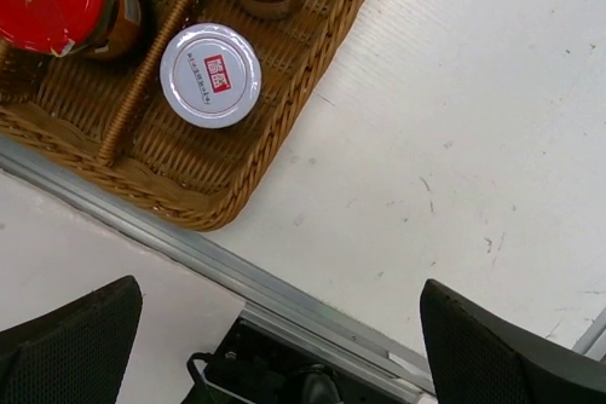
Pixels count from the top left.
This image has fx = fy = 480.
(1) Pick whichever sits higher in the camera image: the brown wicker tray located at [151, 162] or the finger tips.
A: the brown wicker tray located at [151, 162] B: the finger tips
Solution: A
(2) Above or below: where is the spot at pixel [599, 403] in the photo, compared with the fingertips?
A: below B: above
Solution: A
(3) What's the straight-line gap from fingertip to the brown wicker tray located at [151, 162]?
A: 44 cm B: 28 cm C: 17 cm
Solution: B
